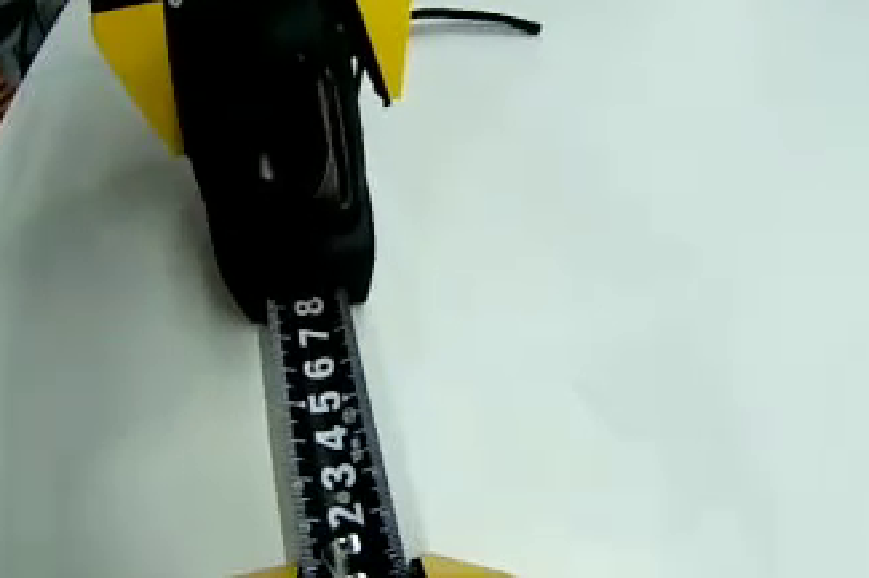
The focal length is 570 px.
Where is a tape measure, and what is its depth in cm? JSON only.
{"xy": [351, 560], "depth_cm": 11.4}
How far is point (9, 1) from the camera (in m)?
1.073
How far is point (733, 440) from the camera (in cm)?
13.8
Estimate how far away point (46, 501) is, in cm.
13.7
